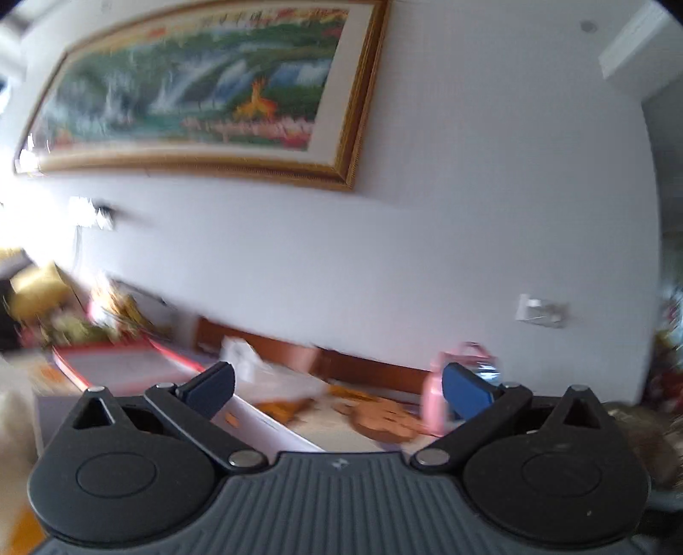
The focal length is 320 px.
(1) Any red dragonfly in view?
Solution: No.
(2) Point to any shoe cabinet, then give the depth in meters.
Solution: I can't find the shoe cabinet in this picture.
(3) Along the viewing direction, how far away is pixel (79, 369), in meters?
Solution: 0.484 metres.
